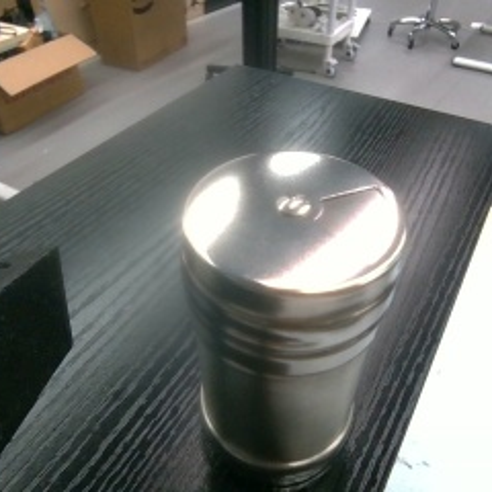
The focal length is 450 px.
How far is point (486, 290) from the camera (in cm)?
45.3
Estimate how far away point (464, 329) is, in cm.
41.8
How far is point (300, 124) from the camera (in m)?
0.264
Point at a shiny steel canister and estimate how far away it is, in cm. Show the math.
Location: (296, 228)
Endpoints: (197, 314), (382, 314)
Size in pixels = 382 - 197 = 185 px
Real size ≈ 3.2 cm
Depth = focal length · real size / size in pixels = 450 · 3.2 / 185 = 7.8 cm
